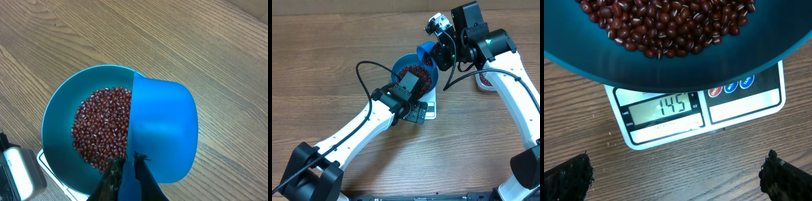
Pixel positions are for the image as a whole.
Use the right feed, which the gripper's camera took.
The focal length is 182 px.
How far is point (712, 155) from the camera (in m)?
0.19
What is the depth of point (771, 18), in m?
0.11
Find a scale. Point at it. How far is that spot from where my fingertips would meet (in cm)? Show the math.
Where the fingertips would meet: pixel (679, 165), depth: about 9.5 cm
Scale: pixel (696, 112), depth: about 16.2 cm
Forward = object depth - fingertip depth = 16.2 - 9.5 = 6.7 cm
Right of the fingertips: about 1.5 cm
Down from the fingertips: about -2.4 cm
Total distance = sqrt(forward^2 + right^2 + down^2) = sqrt(6.7^2 + 1.5^2 + (-2.4)^2) = 7.3 cm
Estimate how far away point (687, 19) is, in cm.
11.9
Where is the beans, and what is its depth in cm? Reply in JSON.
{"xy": [668, 22], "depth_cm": 11.8}
